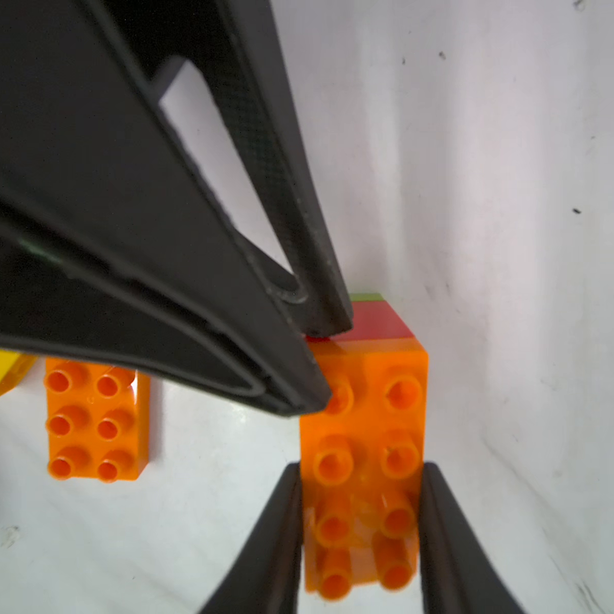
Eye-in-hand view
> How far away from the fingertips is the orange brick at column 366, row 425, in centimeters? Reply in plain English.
The Euclidean distance from the gripper fingertips to the orange brick at column 366, row 425 is 2.7 centimeters.
